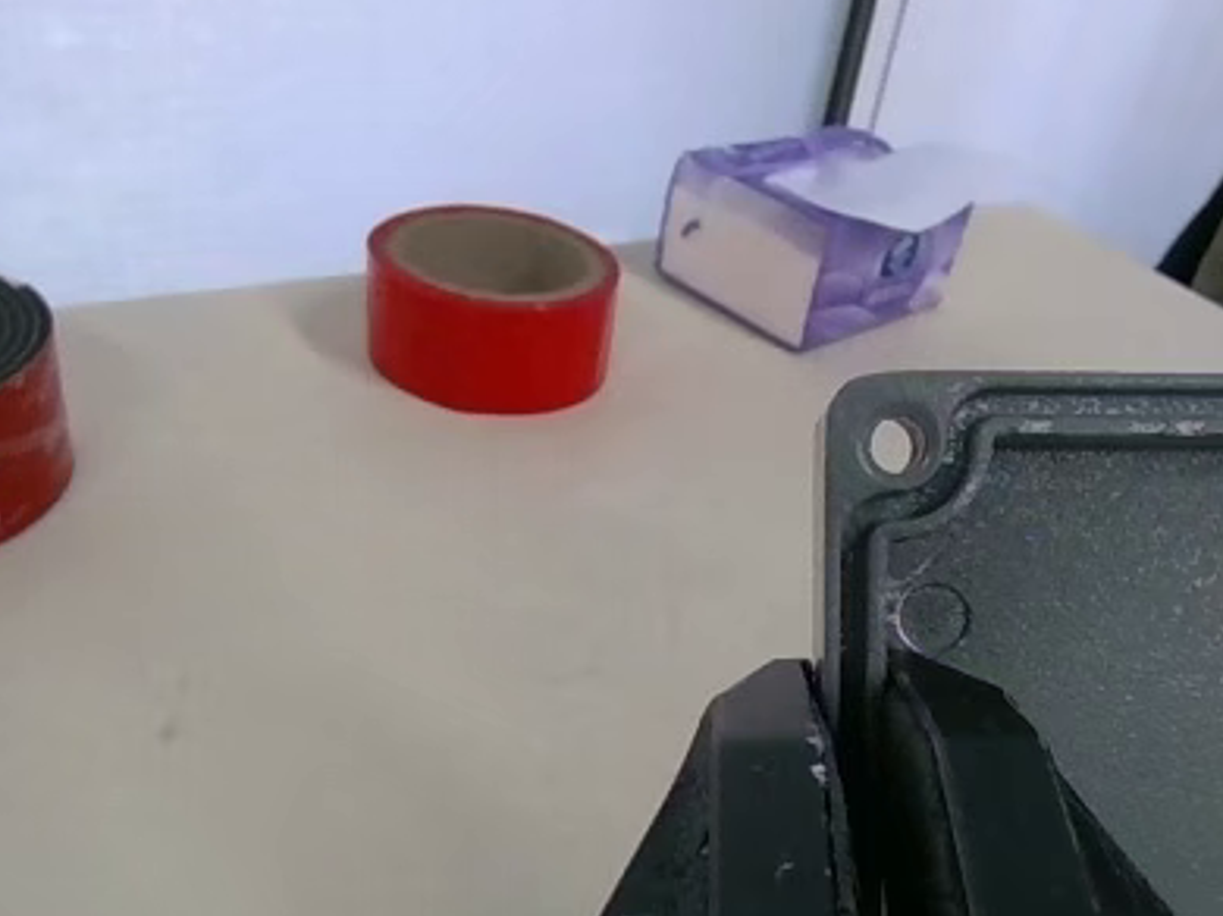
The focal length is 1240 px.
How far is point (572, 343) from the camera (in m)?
0.481
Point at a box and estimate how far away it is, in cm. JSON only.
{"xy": [826, 233], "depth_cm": 54.0}
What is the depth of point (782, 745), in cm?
7.7
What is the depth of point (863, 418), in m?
0.090
